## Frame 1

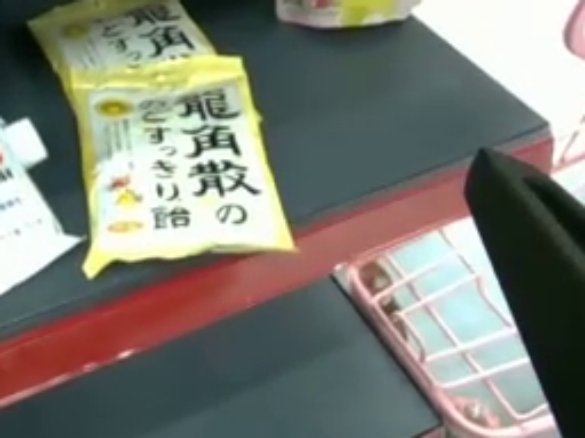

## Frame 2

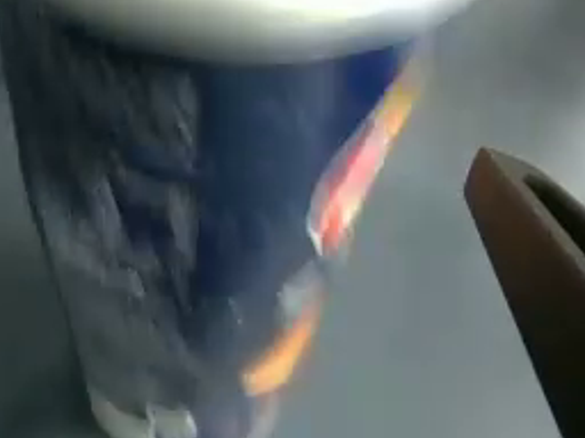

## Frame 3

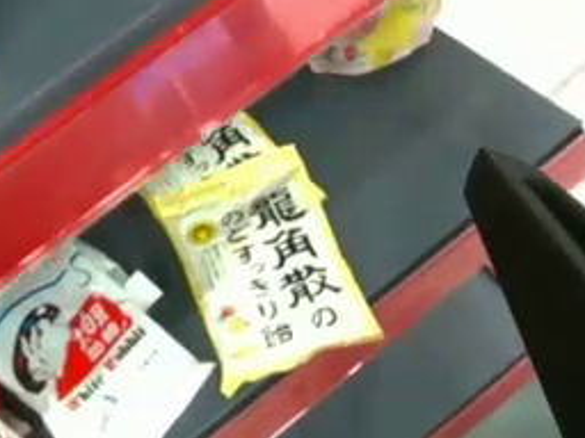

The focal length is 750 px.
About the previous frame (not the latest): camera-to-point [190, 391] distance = 177 millimeters.
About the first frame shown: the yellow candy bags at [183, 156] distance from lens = 509 millimeters.
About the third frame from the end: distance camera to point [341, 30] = 678 millimeters.
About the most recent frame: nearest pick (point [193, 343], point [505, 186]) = Point [505, 186].
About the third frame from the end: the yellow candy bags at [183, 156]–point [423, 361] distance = 500 millimeters.
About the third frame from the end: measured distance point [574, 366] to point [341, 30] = 597 millimeters.
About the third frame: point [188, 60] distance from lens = 256 millimeters.
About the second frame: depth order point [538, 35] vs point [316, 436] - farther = Point [538, 35].
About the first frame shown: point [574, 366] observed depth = 110 millimeters.
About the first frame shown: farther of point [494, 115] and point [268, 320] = Point [268, 320].
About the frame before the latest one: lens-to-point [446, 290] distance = 292 millimeters.
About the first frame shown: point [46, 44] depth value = 588 millimeters.
